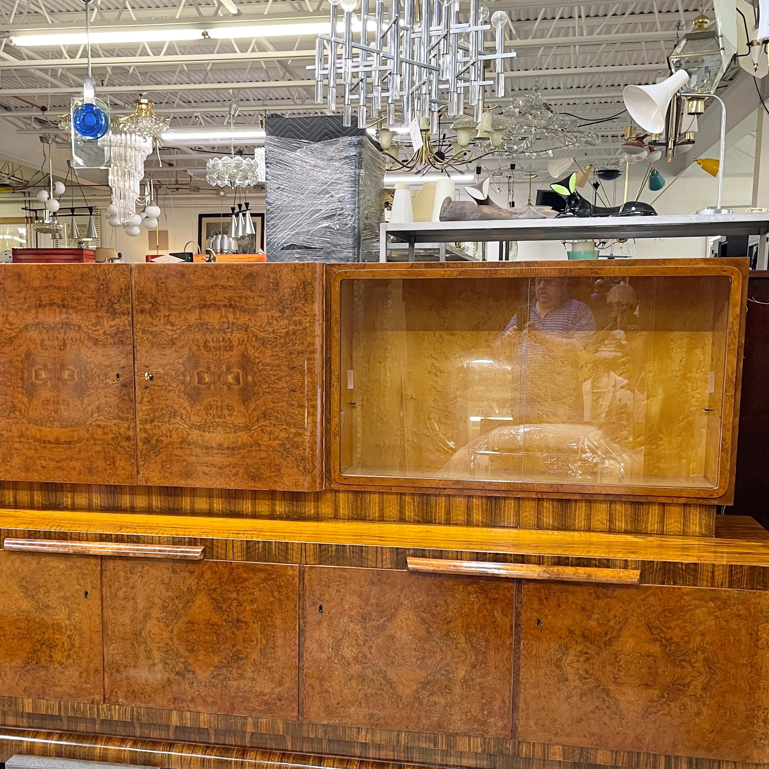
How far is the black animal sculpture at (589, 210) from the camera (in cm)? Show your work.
Opposite edges: (557, 213), (657, 213)
Physical size ≈ 34.4 cm
Size in pixels = 657 - 557 = 100 px
Focal length ≈ 860 px
Distance from the camera = focal length × physical size / size in pixels = 860 × 34.4 / 100 = 295.8 cm
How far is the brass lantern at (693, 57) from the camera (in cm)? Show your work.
Opposite edges: (702, 13), (687, 112)
Physical size ≈ 38.8 cm
Size in pixels = √((702 - 687)² + (112 - 13)²) = 100 px
Distance from the camera = focal length × physical size / size in pixels = 860 × 38.8 / 100 = 333.7 cm
